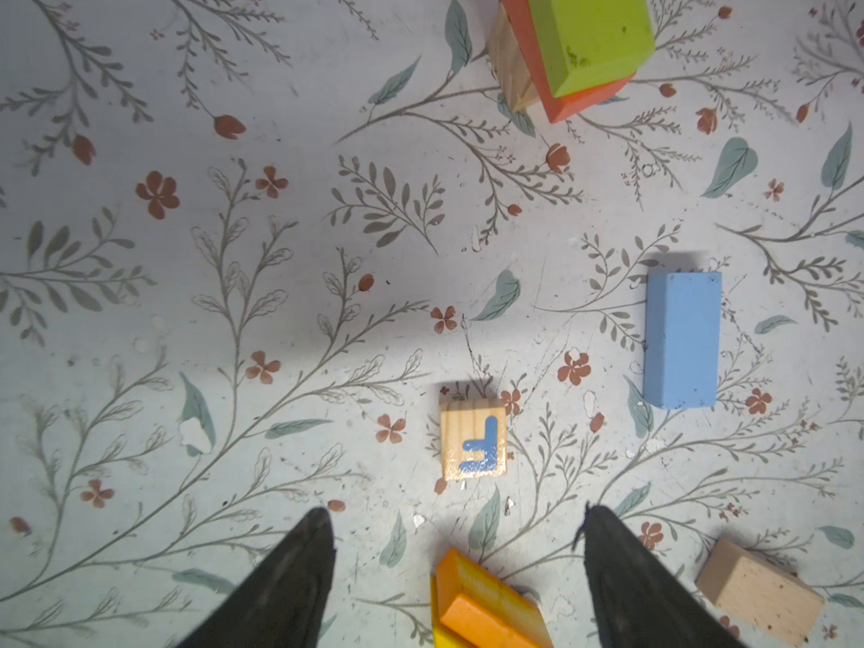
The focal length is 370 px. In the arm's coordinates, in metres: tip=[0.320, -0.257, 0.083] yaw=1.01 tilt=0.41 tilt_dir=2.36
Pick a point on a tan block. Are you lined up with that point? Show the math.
Tan block: at (502, 46)
Spot straight below the gripper: (446, 432)
Offset right in the image: about 0.023 m
Offset up in the image: about 0.151 m
Image right, in the arm's axes = (cos(yaw), sin(yaw)) = (cos(1.01), sin(1.01)) = (0.532, 0.847)
Image up, in the arm's axes = (-sin(yaw), cos(yaw)) = (-0.847, 0.532)
Move = offset right * image right + offset up * image up = 0.023 * (0.532, 0.847) + 0.151 * (-0.847, 0.532) = (-0.116, 0.100) m
New position = tip + move = (0.320, -0.257) + (-0.116, 0.100) = (0.204, -0.157) m
Length of the move = sqrt((-0.116)^2 + 0.100^2) = 0.153 m
Lined up (within 0.02 m)? 0.153 >= 0.02, so no
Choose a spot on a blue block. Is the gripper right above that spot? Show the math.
Blue block: at (682, 309)
Spot straight below the gripper: (446, 432)
Offset right in the image: about 0.110 m
Offset up in the image: about 0.050 m
Image right, in the arm's axes = (cos(yaw), sin(yaw)) = (cos(1.01), sin(1.01)) = (0.532, 0.847)
Image up, in the arm's axes = (-sin(yaw), cos(yaw)) = (-0.847, 0.532)
Move = offset right * image right + offset up * image up = 0.110 * (0.532, 0.847) + 0.050 * (-0.847, 0.532) = (0.016, 0.120) m
New position = tip + move = (0.320, -0.257) + (0.016, 0.120) = (0.336, -0.137) m
Length of the move = sqrt(0.016^2 + 0.120^2) = 0.121 m
Lined up (within 0.02 m)? 0.121 >= 0.02, so no
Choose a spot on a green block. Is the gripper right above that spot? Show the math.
Green block: at (596, 39)
Spot straight below the gripper: (446, 432)
Offset right in the image: about 0.043 m
Offset up in the image: about 0.129 m
Image right, in the arm's axes = (cos(yaw), sin(yaw)) = (cos(1.01), sin(1.01)) = (0.532, 0.847)
Image up, in the arm's axes = (-sin(yaw), cos(yaw)) = (-0.847, 0.532)
Move = offset right * image right + offset up * image up = 0.043 * (0.532, 0.847) + 0.129 * (-0.847, 0.532) = (-0.086, 0.105) m
New position = tip + move = (0.320, -0.257) + (-0.086, 0.105) = (0.234, -0.152) m
Length of the move = sqrt((-0.086)^2 + 0.105^2) = 0.136 m
Lined up (within 0.02 m)? 0.136 >= 0.02, so no
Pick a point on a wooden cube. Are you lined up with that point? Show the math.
Wooden cube: at (750, 588)
Spot straight below the gripper: (446, 432)
Offset right in the image: about 0.157 m
Offset up in the image: about -0.083 m
Image right, in the arm's axes = (cos(yaw), sin(yaw)) = (cos(1.01), sin(1.01)) = (0.532, 0.847)
Image up, in the arm's axes = (-sin(yaw), cos(yaw)) = (-0.847, 0.532)
Move = offset right * image right + offset up * image up = 0.157 * (0.532, 0.847) + (-0.083) * (-0.847, 0.532) = (0.154, 0.089) m
New position = tip + move = (0.320, -0.257) + (0.154, 0.089) = (0.474, -0.168) m
Length of the move = sqrt(0.154^2 + 0.089^2) = 0.178 m
Lined up (within 0.02 m)? 0.178 >= 0.02, so no
